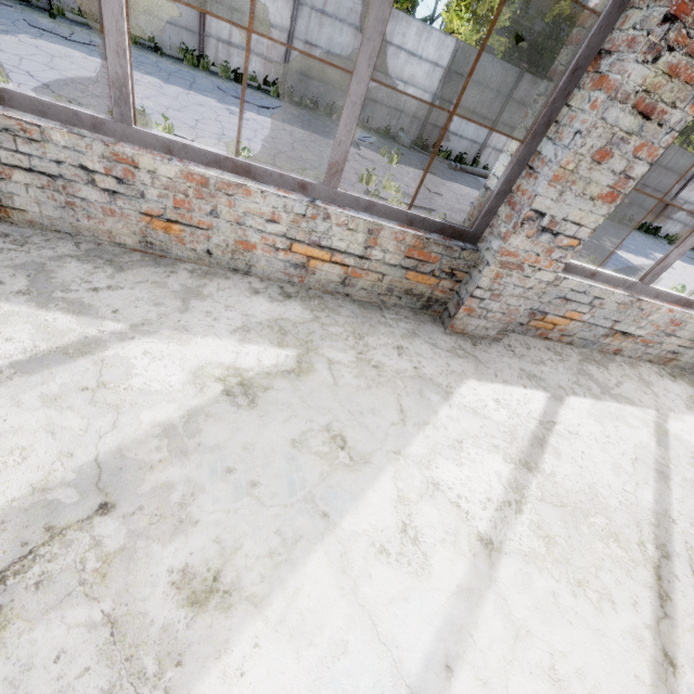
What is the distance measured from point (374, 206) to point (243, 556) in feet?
7.62

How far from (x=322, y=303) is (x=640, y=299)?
3074mm

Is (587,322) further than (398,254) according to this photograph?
Yes

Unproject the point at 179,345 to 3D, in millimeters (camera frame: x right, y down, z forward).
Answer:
(-1001, -10, 2072)

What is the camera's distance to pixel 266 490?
5.38 ft

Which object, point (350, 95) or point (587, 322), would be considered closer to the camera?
point (350, 95)

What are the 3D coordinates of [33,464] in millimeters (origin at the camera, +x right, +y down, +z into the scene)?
(-1279, 479, 1414)

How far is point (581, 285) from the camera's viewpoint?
3158 mm

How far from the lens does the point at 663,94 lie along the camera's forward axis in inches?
77.4

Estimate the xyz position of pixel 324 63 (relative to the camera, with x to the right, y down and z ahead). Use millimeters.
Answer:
(-855, -10904, 13344)

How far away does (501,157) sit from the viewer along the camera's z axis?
9.08 feet

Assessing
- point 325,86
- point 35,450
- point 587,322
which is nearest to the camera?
point 35,450

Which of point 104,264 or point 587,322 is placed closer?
point 104,264

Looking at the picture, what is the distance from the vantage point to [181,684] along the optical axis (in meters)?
1.12

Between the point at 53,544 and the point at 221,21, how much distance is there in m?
16.8

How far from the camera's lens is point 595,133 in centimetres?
208

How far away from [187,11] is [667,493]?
17652mm

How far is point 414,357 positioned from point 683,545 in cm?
209

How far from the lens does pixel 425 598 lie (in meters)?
1.53

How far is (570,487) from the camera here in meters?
2.28

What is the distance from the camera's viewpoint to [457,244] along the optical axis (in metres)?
2.77

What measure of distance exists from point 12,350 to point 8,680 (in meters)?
1.36

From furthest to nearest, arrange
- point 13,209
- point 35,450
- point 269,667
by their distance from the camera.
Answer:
point 13,209 → point 35,450 → point 269,667
